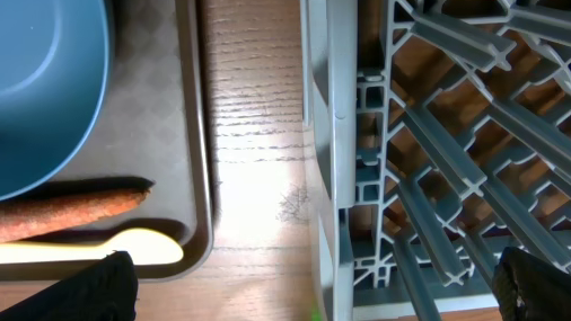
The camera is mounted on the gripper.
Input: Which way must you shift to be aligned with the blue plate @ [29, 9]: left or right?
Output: left
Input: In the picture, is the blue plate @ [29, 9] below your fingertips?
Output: no
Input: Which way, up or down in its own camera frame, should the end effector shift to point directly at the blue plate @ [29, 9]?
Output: up
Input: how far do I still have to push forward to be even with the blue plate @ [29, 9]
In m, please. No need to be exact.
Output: approximately 0.13 m
